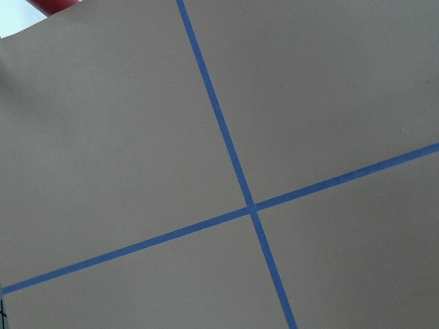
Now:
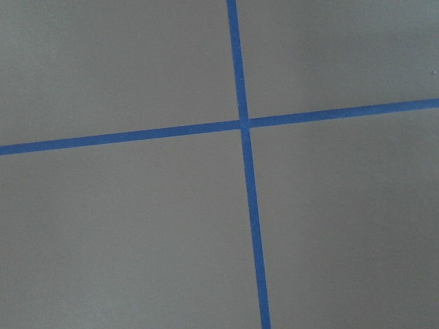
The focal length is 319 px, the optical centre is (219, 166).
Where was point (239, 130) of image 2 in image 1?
[248, 215]
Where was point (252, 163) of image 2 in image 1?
[265, 240]
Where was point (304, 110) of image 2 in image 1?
[298, 187]
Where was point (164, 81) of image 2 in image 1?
[183, 189]
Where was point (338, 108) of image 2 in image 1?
[326, 179]
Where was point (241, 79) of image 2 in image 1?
[242, 173]
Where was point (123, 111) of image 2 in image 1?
[157, 218]
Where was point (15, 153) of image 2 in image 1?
[85, 267]
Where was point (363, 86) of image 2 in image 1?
[343, 156]
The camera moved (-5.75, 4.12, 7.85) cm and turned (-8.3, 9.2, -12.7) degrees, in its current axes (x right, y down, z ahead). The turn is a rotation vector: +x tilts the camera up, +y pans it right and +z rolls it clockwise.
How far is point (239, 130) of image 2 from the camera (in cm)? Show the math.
Same point in image 1: (248, 215)
Lens distortion: small
With the camera's turn undone = (248, 215) rotated by (8.3, -9.2, 12.7) degrees = (191, 168)
Parallax in x = 191 − 239 = -48 px
Pixels from centre = 191 − 219 = -28 px
Depth = (focal length × move right − pixels from centre × move ahead) / parallax = (319 × (-5.75) − (-28) × 7.85) / (-48) = (-1834.25 − (-219.8)) / (-48) = -1614.45 / (-48) = 33.6 cm
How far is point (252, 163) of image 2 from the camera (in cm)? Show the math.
Same point in image 1: (265, 240)
Lens distortion: small
With the camera's turn undone = (265, 240) rotated by (8.3, -9.2, 12.7) degrees = (202, 195)
Parallax in x = 202 − 252 = -50 px
Pixels from centre = 202 − 219 = -17 px
Depth = (focal length × move right − pixels from centre × move ahead) / parallax = (319 × (-5.75) − (-17) × 7.85) / (-50) = (-1834.25 − (-133.45)) / (-50) = -1700.8 / (-50) = 34.0 cm
